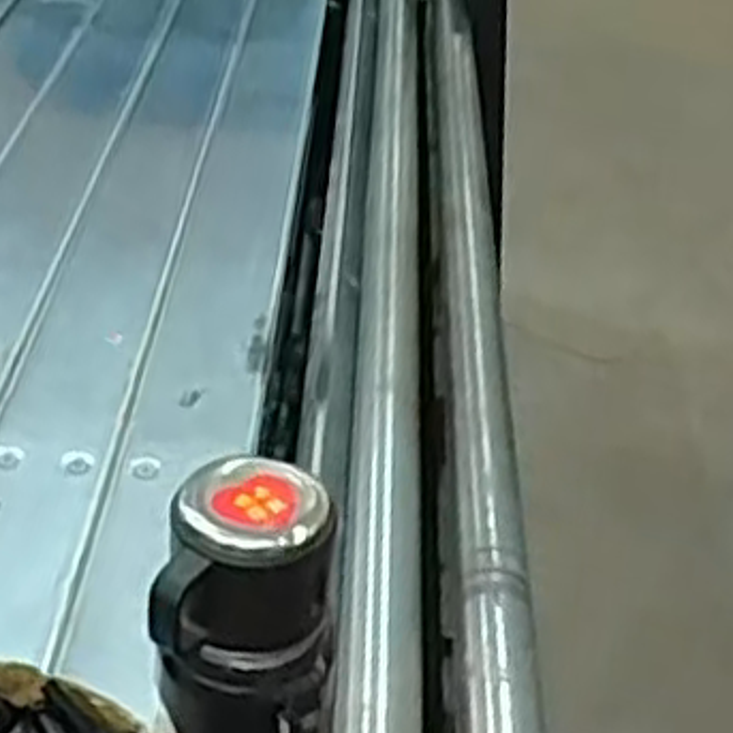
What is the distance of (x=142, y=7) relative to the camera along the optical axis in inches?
60.80

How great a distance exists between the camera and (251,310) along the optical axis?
107.1 centimetres

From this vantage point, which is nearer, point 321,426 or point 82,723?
point 82,723

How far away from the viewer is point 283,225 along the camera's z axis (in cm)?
135.2

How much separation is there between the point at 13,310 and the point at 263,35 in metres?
0.688

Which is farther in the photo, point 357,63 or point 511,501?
point 357,63

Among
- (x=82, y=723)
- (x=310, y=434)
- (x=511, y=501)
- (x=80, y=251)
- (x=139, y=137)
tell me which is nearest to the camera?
(x=82, y=723)

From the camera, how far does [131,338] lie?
40.37 inches

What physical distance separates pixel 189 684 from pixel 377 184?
0.799 m

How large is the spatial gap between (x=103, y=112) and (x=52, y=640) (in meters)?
0.746

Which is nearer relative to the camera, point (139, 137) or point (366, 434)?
point (366, 434)

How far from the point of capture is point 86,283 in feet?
3.540

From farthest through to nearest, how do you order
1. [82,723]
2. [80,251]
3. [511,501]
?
[80,251] → [511,501] → [82,723]

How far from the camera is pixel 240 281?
115.5 cm

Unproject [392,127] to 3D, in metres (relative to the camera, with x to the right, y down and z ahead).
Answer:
(0.027, -0.249, 1.359)

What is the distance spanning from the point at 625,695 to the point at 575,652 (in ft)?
0.254

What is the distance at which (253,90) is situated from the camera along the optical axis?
58.06 inches

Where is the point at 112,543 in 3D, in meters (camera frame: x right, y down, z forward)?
(-0.159, 0.111, 0.821)

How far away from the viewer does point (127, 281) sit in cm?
109.4

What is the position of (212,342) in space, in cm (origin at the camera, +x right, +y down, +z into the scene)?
(-11.9, -1.8, 101.0)

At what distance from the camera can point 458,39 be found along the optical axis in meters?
1.543

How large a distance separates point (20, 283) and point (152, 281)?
0.118 metres

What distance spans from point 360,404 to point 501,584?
0.684 feet
